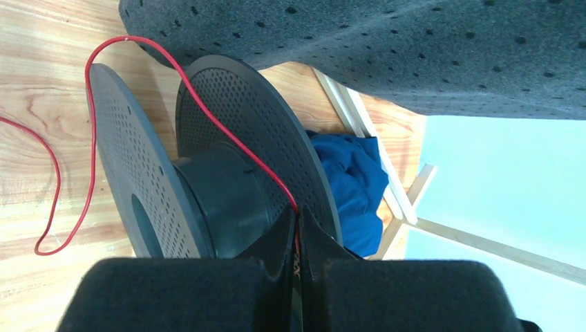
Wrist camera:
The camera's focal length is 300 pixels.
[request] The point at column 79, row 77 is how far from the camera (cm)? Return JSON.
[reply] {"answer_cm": 22.3}
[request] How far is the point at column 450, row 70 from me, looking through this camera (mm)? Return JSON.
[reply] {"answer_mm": 168}
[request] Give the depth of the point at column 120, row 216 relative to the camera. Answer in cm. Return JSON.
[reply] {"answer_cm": 25.4}
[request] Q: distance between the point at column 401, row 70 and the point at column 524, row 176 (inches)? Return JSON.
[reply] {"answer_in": 18.4}
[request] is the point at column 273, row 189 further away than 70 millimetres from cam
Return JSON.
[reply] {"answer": true}
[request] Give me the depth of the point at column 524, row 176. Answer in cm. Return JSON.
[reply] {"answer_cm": 52.4}
